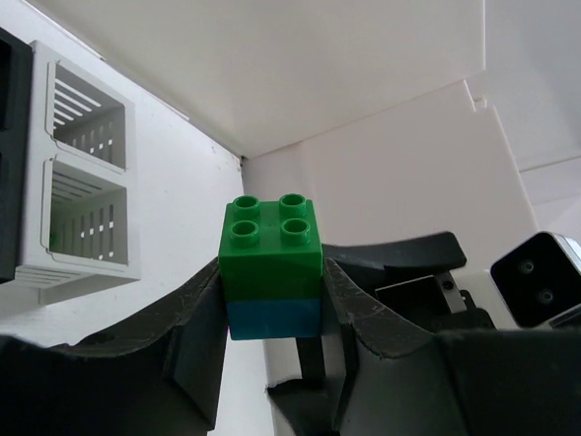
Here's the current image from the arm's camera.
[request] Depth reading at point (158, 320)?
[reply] 3.4 inches
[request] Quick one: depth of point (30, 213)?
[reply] 10.4 inches
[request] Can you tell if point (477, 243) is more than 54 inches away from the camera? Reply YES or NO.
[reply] NO
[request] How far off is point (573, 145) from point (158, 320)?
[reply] 59.6 inches
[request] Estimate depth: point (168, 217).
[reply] 24.0 inches
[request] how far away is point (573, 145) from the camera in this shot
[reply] 48.8 inches
